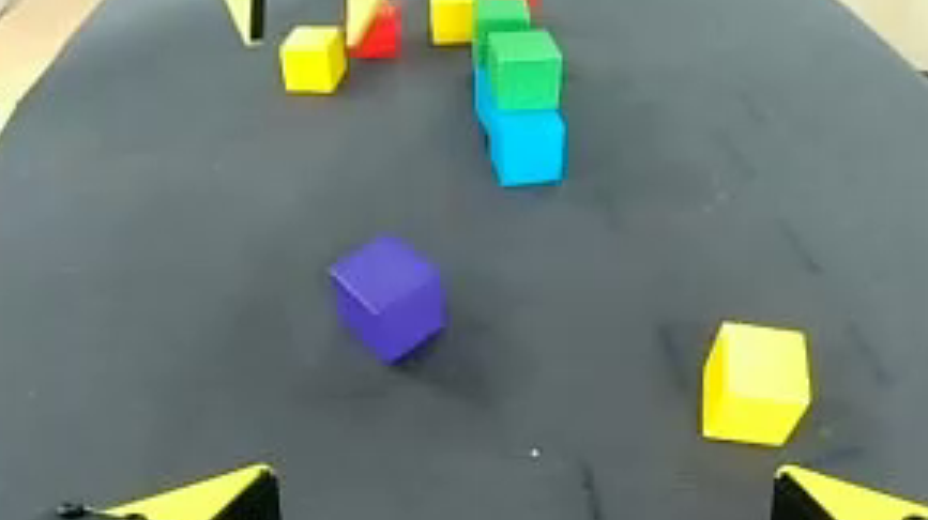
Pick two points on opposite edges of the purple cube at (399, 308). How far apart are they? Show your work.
Real span ≈ 3.9 cm
Endpoints: (360, 250), (421, 341)
Span in pixels = √((421 - 360)² + (341 - 250)²) = 110 px
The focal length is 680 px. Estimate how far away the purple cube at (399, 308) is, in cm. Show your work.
Distance = focal length × real span / span in pixels = 680 × 3.9 / 110 = 24.1 cm
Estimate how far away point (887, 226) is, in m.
0.315
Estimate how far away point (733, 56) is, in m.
0.442
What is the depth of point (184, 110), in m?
0.361
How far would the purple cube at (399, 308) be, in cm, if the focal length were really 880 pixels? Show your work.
Distance = focal length × real span / span in pixels = 880 × 3.9 / 110 = 31.2 cm
